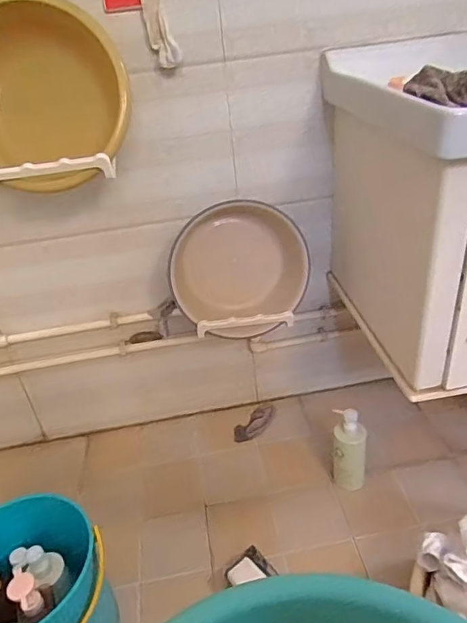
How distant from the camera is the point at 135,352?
4.040ft

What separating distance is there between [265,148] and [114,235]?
38.6cm

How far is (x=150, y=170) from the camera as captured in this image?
102.1cm

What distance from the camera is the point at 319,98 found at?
38.50 inches

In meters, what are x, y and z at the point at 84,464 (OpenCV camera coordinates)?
(-0.384, 0.397, 1.254)

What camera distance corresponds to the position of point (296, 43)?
0.926m

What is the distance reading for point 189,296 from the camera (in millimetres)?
1077

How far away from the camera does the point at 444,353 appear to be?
0.795 m

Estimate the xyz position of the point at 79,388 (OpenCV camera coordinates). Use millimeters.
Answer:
(-417, 208, 1314)

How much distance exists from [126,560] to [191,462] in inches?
11.29

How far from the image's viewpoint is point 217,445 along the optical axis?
1.272 metres

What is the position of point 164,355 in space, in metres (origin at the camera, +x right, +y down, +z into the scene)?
(-0.185, 0.117, 1.296)

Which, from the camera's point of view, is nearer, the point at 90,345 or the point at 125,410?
the point at 90,345

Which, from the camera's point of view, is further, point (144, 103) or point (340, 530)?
point (340, 530)

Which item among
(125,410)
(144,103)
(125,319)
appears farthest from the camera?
(125,410)

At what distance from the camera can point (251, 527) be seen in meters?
1.079

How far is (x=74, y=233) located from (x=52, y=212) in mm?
66

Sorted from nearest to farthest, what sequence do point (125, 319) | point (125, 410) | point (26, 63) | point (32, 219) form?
point (26, 63), point (32, 219), point (125, 319), point (125, 410)

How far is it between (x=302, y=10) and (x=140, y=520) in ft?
3.587

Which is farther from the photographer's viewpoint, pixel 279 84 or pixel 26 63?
pixel 279 84

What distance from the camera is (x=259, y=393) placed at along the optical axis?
4.477 ft

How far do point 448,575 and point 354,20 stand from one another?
999 mm

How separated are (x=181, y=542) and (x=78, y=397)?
502 mm
